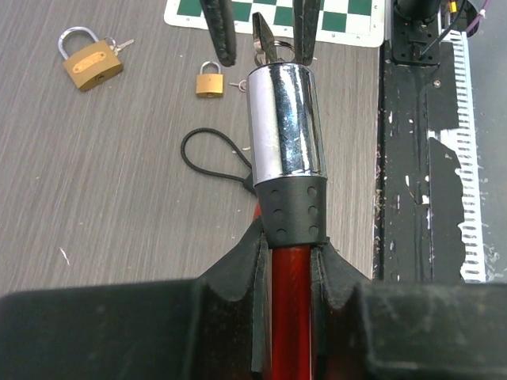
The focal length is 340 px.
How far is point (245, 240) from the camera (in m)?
0.11
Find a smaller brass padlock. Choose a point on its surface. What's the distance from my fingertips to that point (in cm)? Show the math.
Where the fingertips would meet: pixel (294, 233), depth ≈ 14.9 cm
Smaller brass padlock: pixel (209, 81), depth ≈ 47.6 cm
Ahead = object depth - fingertip depth = 47.6 - 14.9 = 32.7 cm
Right of the fingertips ≈ -12.5 cm
Down from the fingertips ≈ -17.1 cm
Total distance = √(ahead² + right² + down²) = √(32.7² + (-12.5)² + (-17.1)²) = 39.0 cm
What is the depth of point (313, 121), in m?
0.11
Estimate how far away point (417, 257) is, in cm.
42.6
